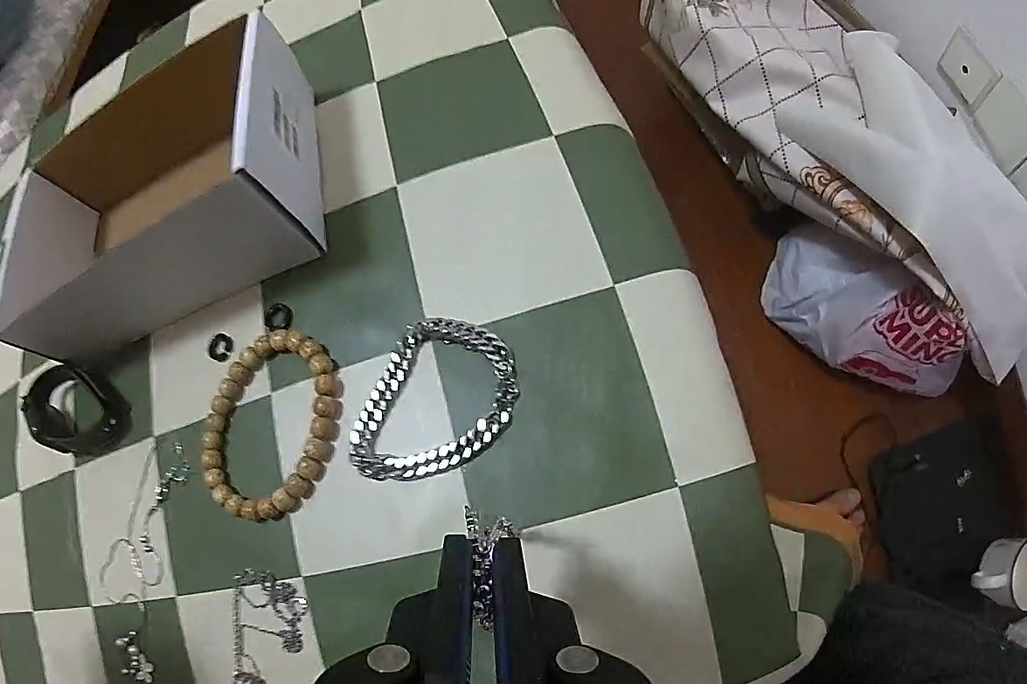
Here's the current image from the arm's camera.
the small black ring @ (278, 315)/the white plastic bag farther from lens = The white plastic bag
